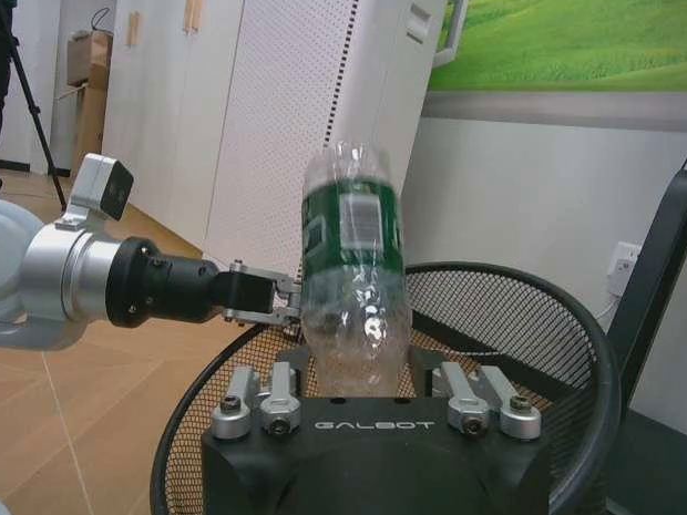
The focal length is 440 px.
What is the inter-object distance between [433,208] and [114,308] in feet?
4.00

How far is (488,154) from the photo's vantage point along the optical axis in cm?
127.0

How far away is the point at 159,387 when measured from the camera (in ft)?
2.62

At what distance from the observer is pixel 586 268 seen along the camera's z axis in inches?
41.89

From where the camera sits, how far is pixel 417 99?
1130 millimetres

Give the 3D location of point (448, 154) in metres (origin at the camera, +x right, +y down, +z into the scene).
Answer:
(0.330, -0.325, 1.372)

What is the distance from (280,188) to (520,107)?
698mm

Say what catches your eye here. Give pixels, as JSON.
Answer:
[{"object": "crinkled clear green-labelled bottle", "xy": [355, 289]}]

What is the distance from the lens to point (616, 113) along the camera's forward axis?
102.5cm

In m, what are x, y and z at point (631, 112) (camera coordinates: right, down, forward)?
(0.666, -0.337, 1.004)

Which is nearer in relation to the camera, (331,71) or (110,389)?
(110,389)

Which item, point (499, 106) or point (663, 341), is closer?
point (663, 341)

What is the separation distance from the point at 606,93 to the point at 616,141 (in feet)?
0.40

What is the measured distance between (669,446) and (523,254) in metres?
0.53

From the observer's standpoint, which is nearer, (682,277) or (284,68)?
(682,277)

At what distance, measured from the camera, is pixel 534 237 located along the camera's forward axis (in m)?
1.16

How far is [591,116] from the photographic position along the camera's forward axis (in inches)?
41.98

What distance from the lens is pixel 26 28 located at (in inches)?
103.96
